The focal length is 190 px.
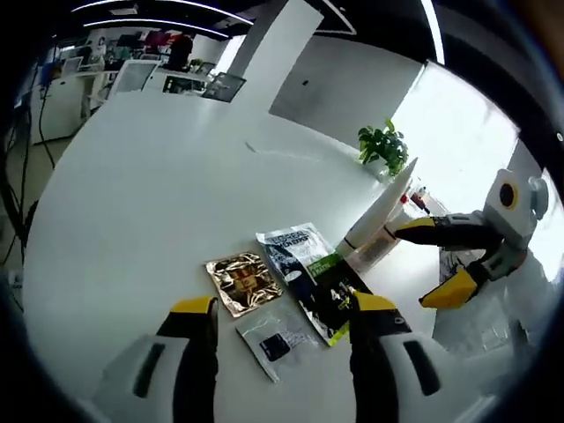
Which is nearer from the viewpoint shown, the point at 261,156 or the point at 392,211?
the point at 392,211

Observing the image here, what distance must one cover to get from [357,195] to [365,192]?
0.331 feet

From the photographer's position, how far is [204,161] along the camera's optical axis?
30.8cm

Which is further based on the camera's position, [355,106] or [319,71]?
[319,71]

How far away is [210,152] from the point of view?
340 mm

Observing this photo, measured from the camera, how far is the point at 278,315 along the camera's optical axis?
6.35 inches

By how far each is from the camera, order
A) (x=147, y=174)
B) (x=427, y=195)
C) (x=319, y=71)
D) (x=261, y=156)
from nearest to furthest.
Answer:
1. (x=147, y=174)
2. (x=261, y=156)
3. (x=427, y=195)
4. (x=319, y=71)

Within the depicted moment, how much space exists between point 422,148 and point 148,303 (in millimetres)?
2821

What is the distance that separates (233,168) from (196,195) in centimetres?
11.5

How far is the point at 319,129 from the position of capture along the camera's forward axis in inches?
111.31

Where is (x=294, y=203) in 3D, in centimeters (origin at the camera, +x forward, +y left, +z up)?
(33.5, -1.7, 1.5)

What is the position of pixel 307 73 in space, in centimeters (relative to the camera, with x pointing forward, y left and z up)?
(275.9, -42.0, 258.0)

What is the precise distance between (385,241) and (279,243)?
14.7cm

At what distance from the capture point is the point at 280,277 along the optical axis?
199 mm

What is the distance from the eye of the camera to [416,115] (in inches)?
73.13

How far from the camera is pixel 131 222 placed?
0.502 ft

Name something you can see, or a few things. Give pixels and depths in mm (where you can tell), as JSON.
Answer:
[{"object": "dark green-labelled packet", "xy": [327, 296], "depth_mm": 201}, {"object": "white tube", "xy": [375, 215], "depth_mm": 223}, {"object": "small clear pouch", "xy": [275, 339]}, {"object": "gold foil sachet", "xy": [238, 281], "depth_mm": 171}, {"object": "white table", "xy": [133, 176], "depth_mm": 197}, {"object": "silver-blue sachet", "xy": [292, 249], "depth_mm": 235}]

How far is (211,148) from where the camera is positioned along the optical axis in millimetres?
356
